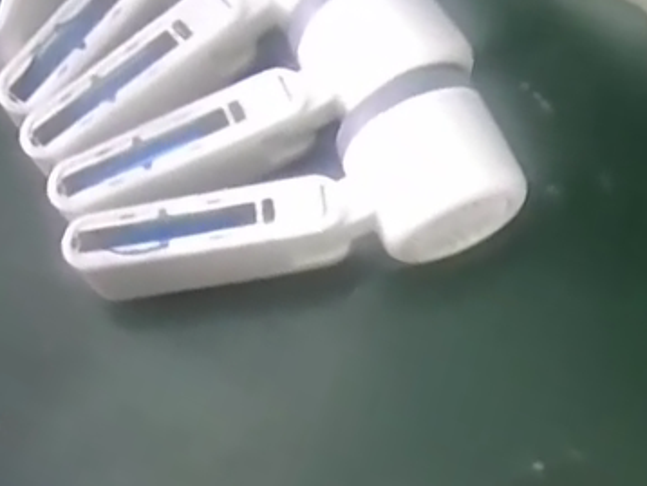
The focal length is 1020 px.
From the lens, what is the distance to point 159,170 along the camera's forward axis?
375 mm

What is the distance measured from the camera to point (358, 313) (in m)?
0.407

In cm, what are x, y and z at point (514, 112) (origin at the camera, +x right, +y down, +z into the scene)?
(7.9, -5.4, 41.9)

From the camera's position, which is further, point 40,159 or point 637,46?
point 637,46

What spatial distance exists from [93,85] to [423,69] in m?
0.126

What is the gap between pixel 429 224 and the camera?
14.36 inches

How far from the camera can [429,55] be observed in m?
0.377

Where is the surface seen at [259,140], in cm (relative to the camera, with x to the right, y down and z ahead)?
(-2.4, -3.9, 38.3)

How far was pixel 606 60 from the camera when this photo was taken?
0.427 meters

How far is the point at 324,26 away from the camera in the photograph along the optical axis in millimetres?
388

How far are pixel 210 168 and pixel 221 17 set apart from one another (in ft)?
0.207

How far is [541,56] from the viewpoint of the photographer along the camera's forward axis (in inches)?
16.85

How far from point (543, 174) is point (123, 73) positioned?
17.1cm

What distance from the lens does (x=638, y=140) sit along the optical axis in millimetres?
412

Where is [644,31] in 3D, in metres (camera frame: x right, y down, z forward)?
(0.135, -0.089, 0.428)

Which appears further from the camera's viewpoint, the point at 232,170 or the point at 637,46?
the point at 637,46

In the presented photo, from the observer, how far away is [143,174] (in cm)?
37.4

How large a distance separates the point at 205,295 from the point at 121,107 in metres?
0.081

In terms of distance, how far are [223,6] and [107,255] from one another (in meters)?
0.110

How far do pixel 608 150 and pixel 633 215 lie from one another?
0.029 meters
